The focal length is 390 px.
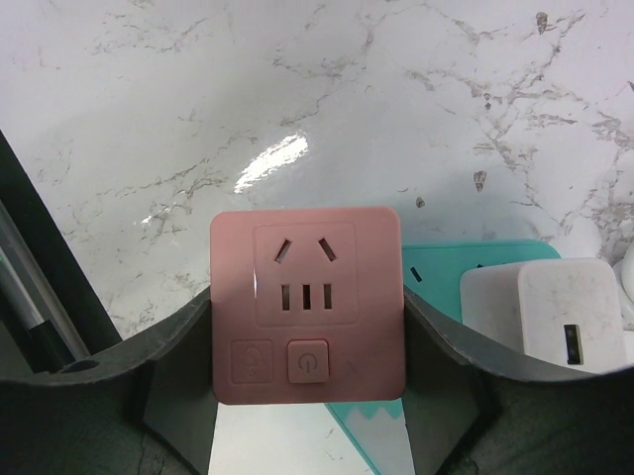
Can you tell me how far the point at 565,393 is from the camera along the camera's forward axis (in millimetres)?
45

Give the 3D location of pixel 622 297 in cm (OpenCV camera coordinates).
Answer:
(15.9, 3.0, 19.8)

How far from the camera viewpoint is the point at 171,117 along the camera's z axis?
0.207 m

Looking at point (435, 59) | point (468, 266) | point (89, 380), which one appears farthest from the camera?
point (435, 59)

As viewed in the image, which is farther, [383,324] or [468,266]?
[468,266]

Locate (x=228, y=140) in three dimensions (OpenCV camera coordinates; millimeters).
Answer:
(-47, -53, 207)

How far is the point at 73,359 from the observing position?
8.82 inches

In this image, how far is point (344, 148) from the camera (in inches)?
8.10

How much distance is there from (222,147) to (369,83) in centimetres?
8.5

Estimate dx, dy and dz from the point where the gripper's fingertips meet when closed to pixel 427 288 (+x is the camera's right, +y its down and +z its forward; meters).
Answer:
(0.053, 0.002, 0.029)

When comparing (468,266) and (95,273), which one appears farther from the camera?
(95,273)

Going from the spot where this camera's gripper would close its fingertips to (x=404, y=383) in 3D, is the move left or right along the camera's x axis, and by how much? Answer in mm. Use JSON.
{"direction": "right", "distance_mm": 29}

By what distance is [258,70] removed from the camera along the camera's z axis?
0.667 ft

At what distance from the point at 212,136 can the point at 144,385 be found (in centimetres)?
16.0

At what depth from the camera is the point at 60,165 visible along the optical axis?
211mm

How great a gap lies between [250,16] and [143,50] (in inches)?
2.36

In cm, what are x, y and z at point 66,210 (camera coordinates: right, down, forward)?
(-13.8, -1.6, 21.4)

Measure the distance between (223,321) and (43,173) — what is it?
0.549 feet

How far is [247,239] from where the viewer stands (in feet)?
0.380

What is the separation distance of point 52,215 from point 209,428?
167mm

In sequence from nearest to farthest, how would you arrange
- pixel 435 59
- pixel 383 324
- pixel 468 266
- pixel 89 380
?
1. pixel 89 380
2. pixel 383 324
3. pixel 468 266
4. pixel 435 59

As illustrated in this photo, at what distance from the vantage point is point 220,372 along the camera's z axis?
4.52 inches

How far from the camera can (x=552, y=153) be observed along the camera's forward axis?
203mm

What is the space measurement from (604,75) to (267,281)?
8.18 inches

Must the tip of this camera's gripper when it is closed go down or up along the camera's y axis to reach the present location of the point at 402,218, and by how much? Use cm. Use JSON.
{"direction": "up", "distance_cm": 3.2}

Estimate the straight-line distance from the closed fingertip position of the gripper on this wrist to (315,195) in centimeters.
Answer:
7.4

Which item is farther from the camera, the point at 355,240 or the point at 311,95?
the point at 311,95
